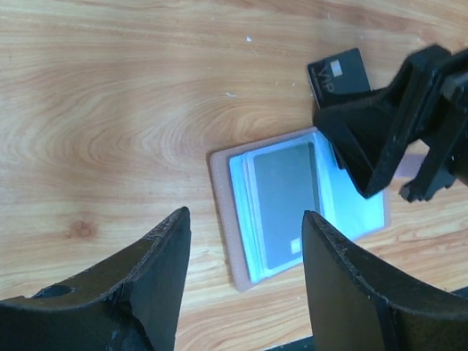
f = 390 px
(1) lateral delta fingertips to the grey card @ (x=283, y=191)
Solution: 0.026 m right.
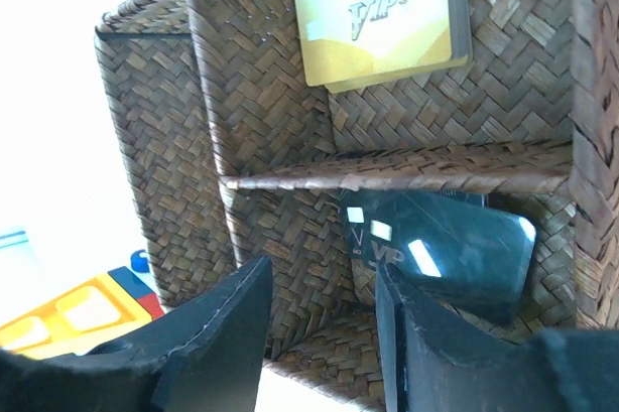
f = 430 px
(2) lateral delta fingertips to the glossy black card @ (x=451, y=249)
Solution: 0.059 m right.
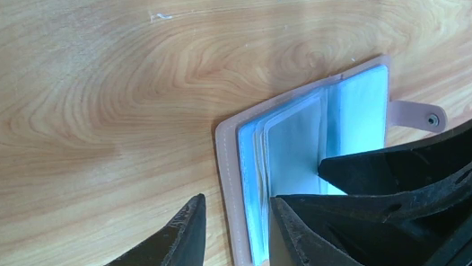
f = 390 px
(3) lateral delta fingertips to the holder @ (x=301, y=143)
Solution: 0.038 m right.
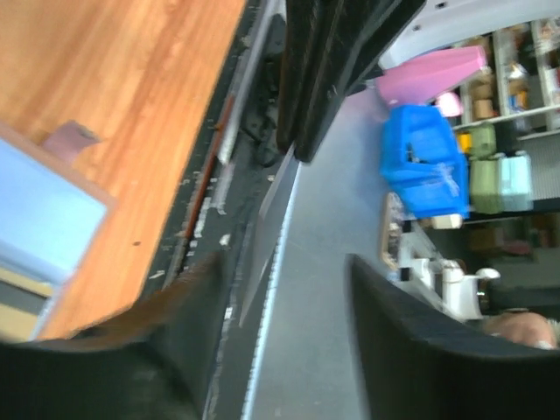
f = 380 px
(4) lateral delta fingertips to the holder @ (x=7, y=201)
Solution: 0.170 m left.
